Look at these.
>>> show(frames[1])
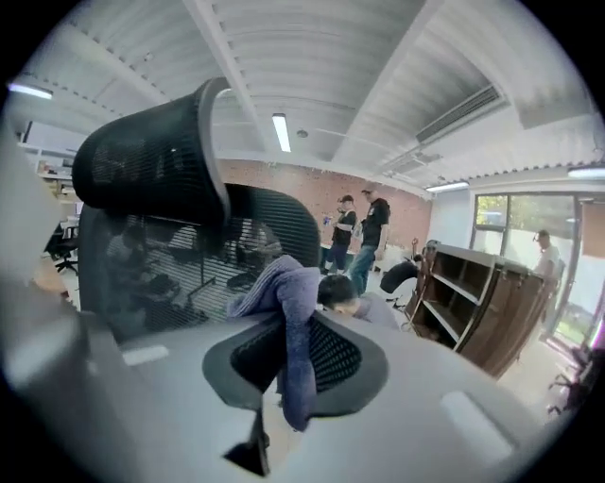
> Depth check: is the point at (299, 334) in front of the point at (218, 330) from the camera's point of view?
no
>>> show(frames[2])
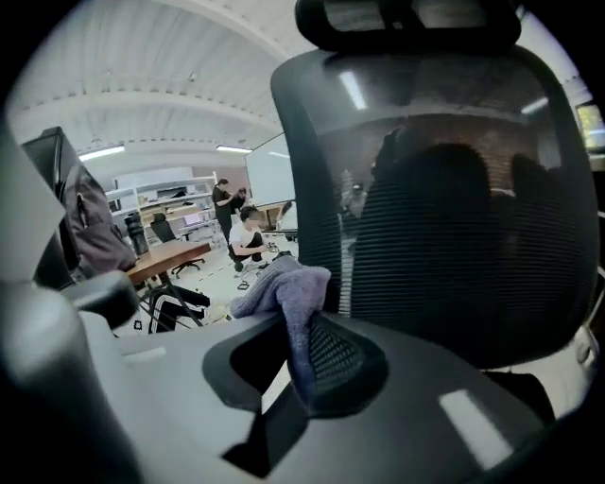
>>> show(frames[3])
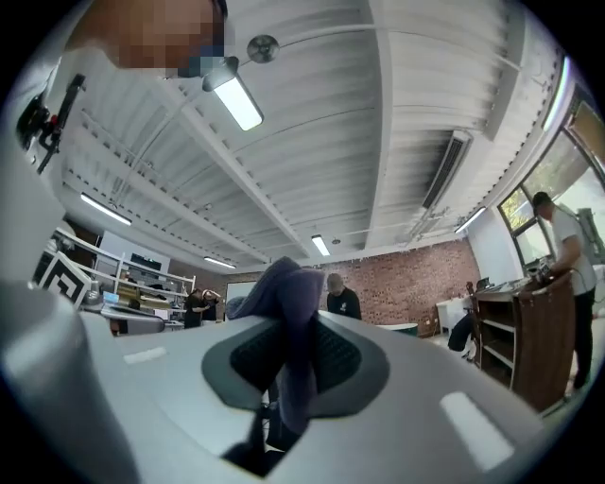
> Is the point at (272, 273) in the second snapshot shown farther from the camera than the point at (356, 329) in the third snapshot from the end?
yes
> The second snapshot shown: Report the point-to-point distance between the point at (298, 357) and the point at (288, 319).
roughly 0.032 m
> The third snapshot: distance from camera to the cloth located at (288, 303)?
roughly 0.088 m
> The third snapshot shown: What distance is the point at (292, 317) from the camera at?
roughly 0.087 m
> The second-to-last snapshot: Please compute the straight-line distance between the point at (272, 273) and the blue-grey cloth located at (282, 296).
roughly 0.016 m
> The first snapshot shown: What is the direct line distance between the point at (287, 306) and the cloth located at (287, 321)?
roughly 0.011 m
